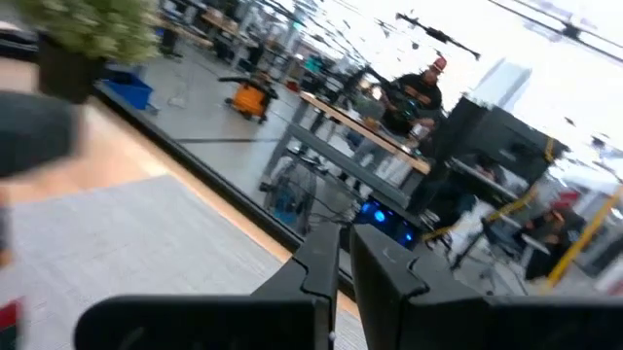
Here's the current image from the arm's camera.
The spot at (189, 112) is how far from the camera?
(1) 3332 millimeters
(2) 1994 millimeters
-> 1
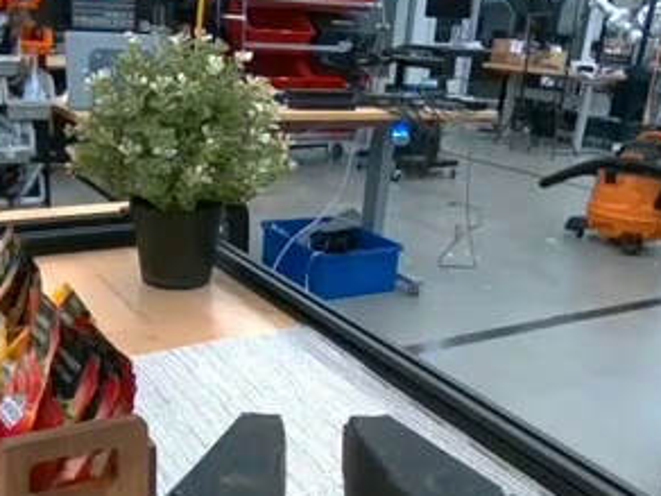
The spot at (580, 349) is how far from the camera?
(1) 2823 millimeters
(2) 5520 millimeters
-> 1
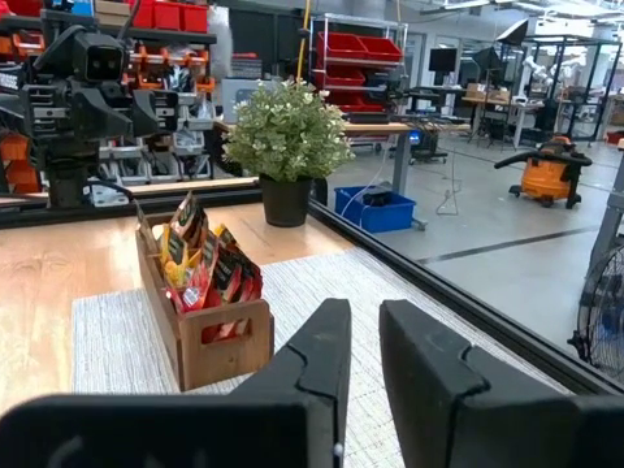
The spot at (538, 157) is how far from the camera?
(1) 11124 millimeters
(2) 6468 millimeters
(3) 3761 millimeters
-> 3
